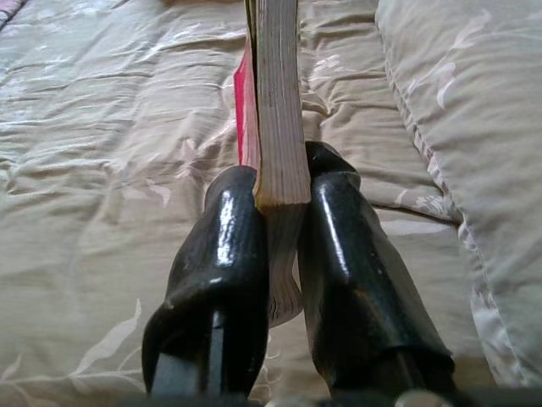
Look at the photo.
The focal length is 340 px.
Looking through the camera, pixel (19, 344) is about 30.3 cm away.
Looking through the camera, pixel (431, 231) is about 31.5 cm away.
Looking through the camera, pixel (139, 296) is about 31.9 cm away.
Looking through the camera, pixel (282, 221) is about 6.9 cm away.
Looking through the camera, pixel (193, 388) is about 6.0 cm away.
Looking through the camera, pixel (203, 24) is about 69.2 cm away.
